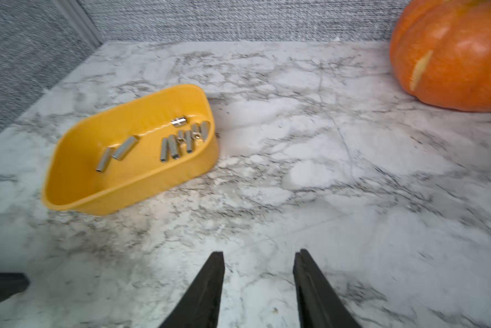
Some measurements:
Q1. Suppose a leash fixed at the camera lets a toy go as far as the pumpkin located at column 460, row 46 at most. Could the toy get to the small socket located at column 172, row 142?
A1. No.

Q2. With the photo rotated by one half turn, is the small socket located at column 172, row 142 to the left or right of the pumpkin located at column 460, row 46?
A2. Right.

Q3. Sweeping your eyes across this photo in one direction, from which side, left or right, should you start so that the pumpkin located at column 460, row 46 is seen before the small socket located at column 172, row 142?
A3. Right.

